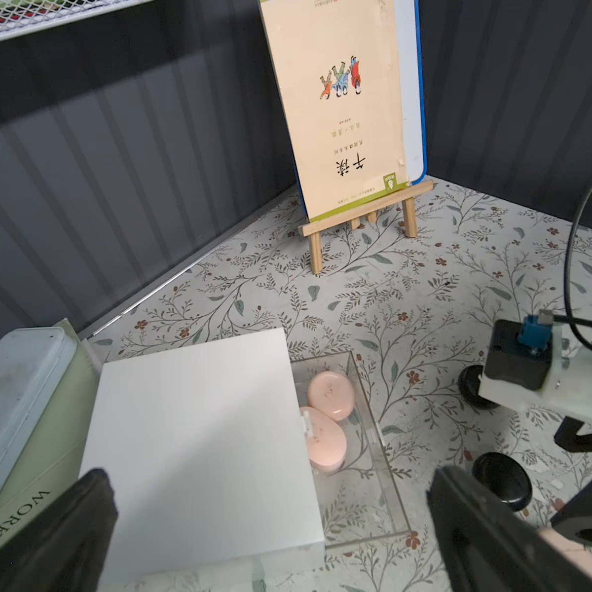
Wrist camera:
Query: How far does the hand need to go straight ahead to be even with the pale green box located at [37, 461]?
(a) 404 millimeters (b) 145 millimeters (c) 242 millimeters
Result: b
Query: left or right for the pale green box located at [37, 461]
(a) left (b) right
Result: a
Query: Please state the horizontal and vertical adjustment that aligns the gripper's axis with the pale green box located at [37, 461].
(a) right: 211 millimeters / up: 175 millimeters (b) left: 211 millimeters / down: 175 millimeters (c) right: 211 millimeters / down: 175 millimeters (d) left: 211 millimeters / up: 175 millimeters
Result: b
